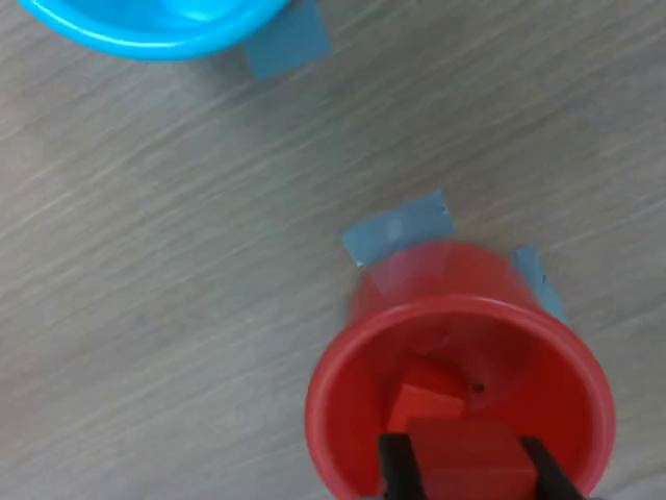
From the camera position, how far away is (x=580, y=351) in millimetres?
186

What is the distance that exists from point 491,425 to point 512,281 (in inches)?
2.99

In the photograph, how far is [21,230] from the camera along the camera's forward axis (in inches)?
10.83

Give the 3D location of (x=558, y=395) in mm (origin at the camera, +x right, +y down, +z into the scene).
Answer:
(80, 51, 227)

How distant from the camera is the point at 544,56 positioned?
0.750 feet

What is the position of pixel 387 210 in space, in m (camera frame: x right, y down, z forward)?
(0.022, -0.016, 0.255)

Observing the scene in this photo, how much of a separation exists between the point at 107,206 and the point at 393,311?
14.1 centimetres

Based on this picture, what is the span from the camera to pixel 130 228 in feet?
0.883

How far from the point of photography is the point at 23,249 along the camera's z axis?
278 millimetres

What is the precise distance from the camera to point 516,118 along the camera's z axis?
23.7cm

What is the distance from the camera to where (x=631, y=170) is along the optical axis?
23.9cm

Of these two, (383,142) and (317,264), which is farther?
(317,264)

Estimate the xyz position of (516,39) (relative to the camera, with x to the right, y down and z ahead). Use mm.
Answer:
(65, -75, 227)

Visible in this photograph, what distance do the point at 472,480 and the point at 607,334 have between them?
0.154 metres

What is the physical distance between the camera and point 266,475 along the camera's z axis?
0.307 m

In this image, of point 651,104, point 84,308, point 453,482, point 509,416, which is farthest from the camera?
point 84,308

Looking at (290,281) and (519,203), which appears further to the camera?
(290,281)

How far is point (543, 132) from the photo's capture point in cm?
23.8

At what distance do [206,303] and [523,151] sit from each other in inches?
5.73

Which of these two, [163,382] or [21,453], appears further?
[21,453]

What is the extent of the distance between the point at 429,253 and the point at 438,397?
0.180 feet

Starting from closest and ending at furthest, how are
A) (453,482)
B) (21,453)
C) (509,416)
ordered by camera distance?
(453,482) < (509,416) < (21,453)

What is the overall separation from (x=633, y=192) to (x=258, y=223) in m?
0.146
